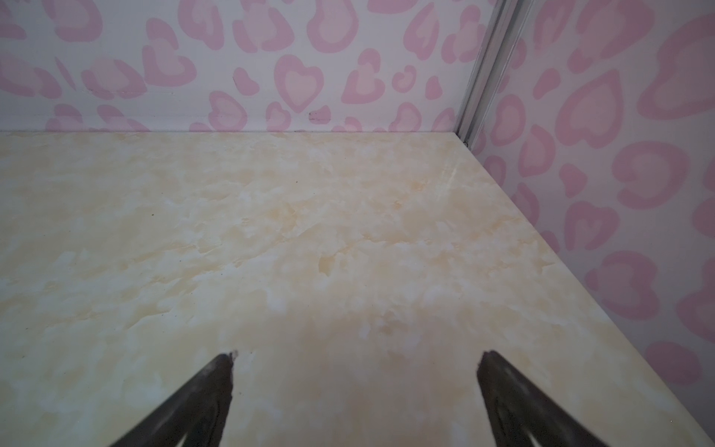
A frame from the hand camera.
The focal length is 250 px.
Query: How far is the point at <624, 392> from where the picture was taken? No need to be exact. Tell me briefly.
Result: Relative to the camera, the point at <624, 392> sits at a depth of 18cm.
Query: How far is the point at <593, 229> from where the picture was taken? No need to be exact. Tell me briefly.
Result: Relative to the camera, the point at <593, 229> sits at a depth of 28cm.
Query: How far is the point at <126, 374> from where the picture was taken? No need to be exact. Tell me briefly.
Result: Relative to the camera, the point at <126, 374> sits at a depth of 16cm.
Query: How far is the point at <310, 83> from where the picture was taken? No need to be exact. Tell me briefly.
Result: Relative to the camera, the point at <310, 83> sits at a depth of 39cm.
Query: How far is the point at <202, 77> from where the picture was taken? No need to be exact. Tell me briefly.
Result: Relative to the camera, the point at <202, 77> sits at a depth of 36cm.
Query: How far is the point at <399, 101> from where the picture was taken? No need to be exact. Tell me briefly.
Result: Relative to the camera, the point at <399, 101> sits at a depth of 43cm.
